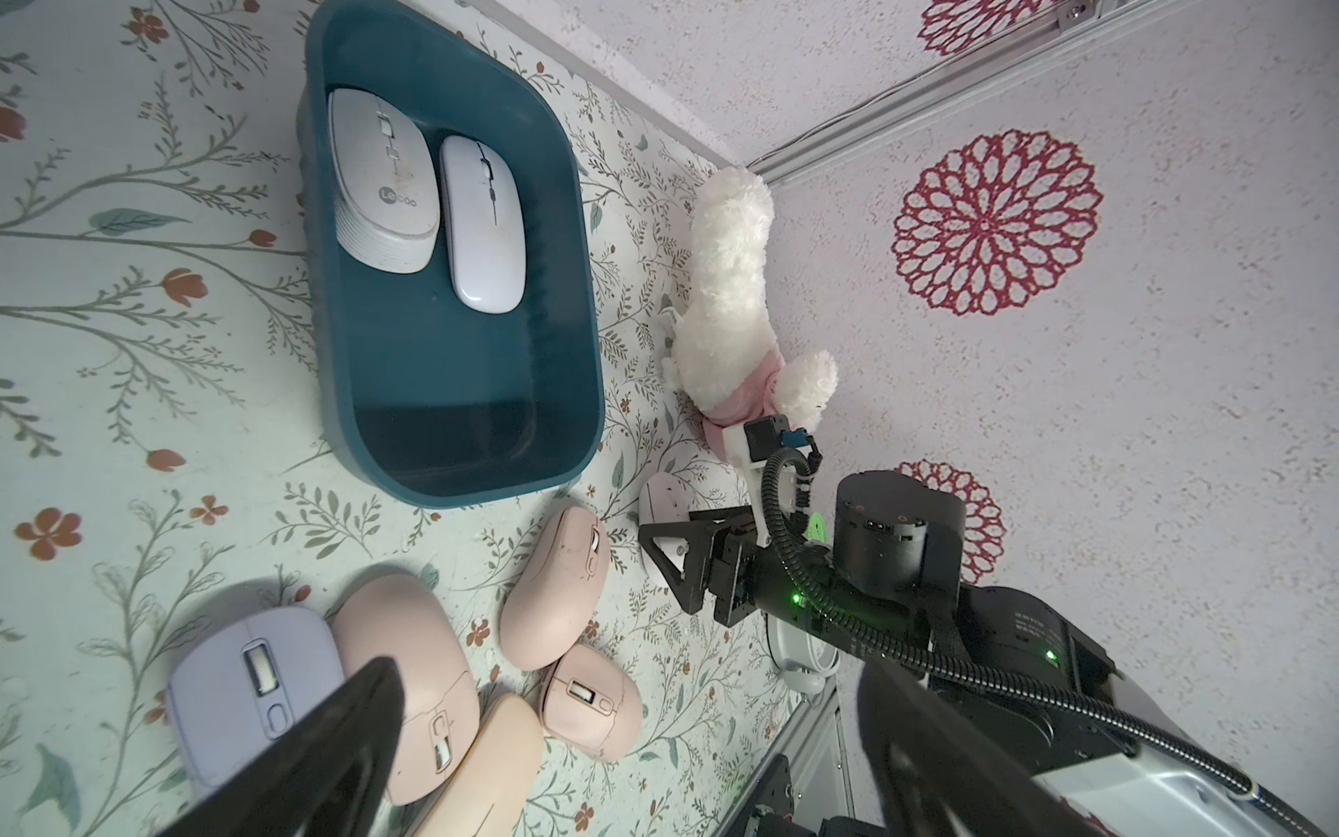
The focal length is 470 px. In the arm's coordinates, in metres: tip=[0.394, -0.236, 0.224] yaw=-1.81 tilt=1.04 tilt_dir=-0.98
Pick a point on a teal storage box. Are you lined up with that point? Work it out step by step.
Teal storage box: at (462, 399)
Spot straight below the gripper: (312, 589)
Gap right in the image ~ 0.070 m
Gap up in the image ~ 0.105 m
Image right, in the arm's axes = (cos(yaw), sin(yaw)) = (cos(-1.81), sin(-1.81)) = (-0.237, -0.972)
Image up, in the arm's axes = (-sin(yaw), cos(yaw)) = (0.972, -0.237)
Move = gap right * image right + gap up * image up = 0.070 * (-0.237, -0.972) + 0.105 * (0.972, -0.237) = (0.085, -0.093) m
Goal = tip + move = (0.394, -0.236) + (0.085, -0.093) = (0.479, -0.329) m
Length of the move = sqrt(0.085**2 + (-0.093)**2) = 0.126 m
Lined up (within 0.02 m)? 0.126 >= 0.02, so no
